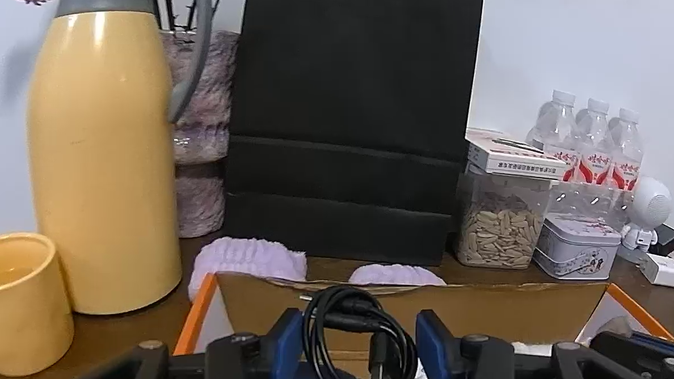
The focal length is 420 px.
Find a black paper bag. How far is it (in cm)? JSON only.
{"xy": [354, 76], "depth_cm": 41.6}
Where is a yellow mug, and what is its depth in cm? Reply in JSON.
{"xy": [8, 291], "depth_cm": 20.0}
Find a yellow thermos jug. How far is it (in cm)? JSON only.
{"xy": [105, 107], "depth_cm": 26.0}
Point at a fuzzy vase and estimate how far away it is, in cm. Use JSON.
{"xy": [200, 133], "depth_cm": 42.0}
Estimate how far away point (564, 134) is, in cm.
52.3
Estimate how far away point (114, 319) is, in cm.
30.5
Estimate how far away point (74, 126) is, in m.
0.25
